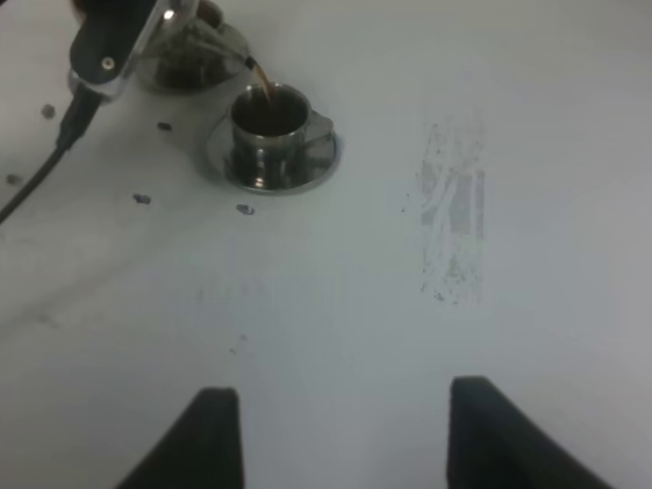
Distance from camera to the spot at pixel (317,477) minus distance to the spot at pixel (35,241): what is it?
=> -8.4 cm
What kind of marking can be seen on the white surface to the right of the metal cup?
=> There is a patchy, streaky grey mark with small specks around it.
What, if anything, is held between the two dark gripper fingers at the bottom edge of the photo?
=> The gripper fingers are holding nothing.
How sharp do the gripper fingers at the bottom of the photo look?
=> Blurry and out of focus
